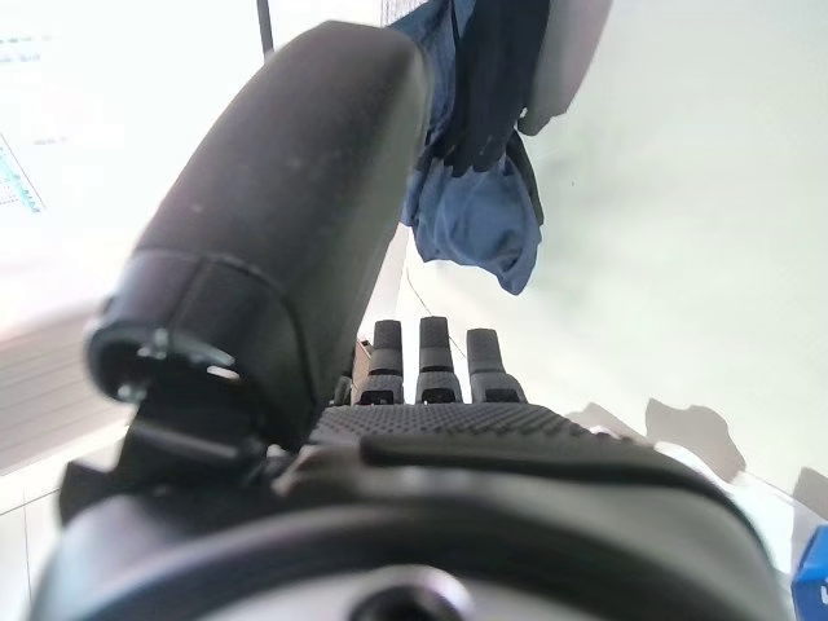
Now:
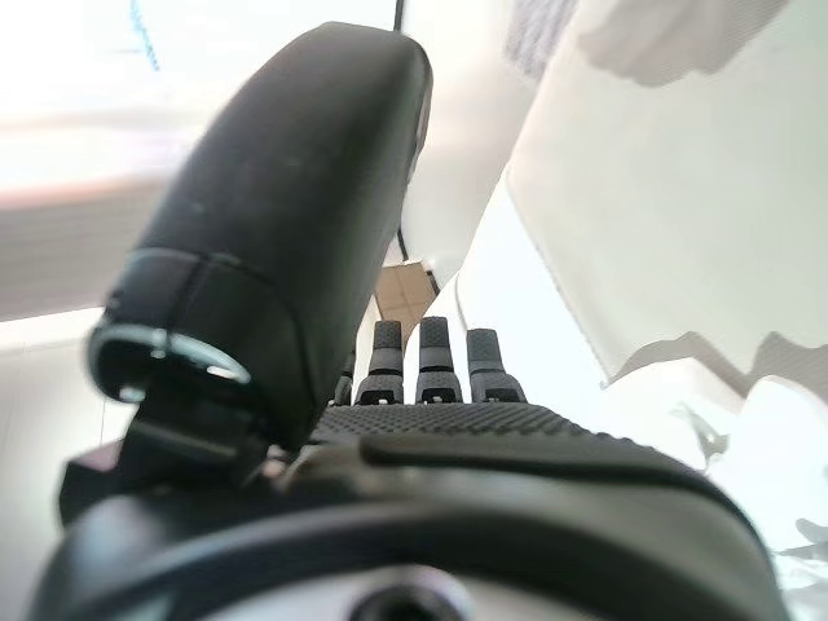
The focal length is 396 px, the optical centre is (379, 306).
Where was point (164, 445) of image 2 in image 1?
on the gripper
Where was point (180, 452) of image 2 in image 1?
on the gripper
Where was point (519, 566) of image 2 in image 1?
on the gripper
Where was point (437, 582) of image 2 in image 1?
moved
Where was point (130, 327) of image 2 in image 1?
on the gripper
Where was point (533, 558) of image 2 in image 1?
on the gripper
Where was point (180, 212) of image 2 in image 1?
on the gripper
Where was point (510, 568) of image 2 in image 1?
on the gripper
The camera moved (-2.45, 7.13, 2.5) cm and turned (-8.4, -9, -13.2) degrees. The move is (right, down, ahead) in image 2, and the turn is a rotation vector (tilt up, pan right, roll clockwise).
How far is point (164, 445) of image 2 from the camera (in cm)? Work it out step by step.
Same point in image 1: it moves with the camera, so can't triangulate
Depth by eye ≈ 5.2 cm
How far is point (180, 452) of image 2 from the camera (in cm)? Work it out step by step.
Same point in image 1: it moves with the camera, so can't triangulate
Depth by eye ≈ 5.1 cm
